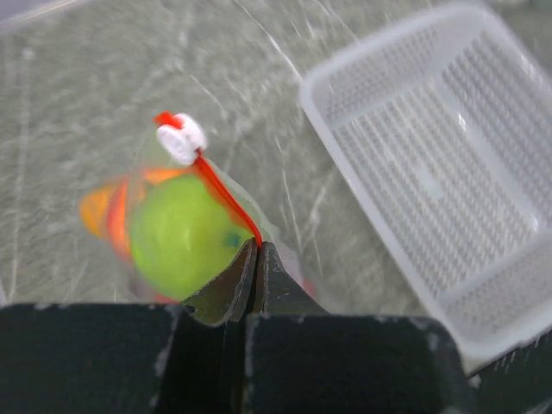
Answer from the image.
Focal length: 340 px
<question>Along the viewing direction, how far away is pixel (x=142, y=40) (cm)? No need to be exact. Just the number.</question>
<answer>49</answer>
<question>How much is the distance from pixel (x=492, y=72) to pixel (x=486, y=332) (cm)? No need to be exact. Just the number.</question>
<answer>33</answer>
<question>From this vantage point, how far off is pixel (x=289, y=144) (cm)? No need to be exact. Just the number.</question>
<answer>47</answer>
<question>Pixel (x=114, y=39) further away than pixel (x=492, y=72)? Return a boolean.</question>
<answer>true</answer>
<question>At what distance from the camera does pixel (x=486, y=332) appear (cm)? No need to be exact. Just the number.</question>
<answer>42</answer>
<question>Find the depth of pixel (x=480, y=207). Give it in cm. No need to be exact. Just the number.</question>
<answer>45</answer>
<question>If I'm looking through this camera, how far away is pixel (x=492, y=330) (cm)? No need to be exact. Just the number.</question>
<answer>42</answer>
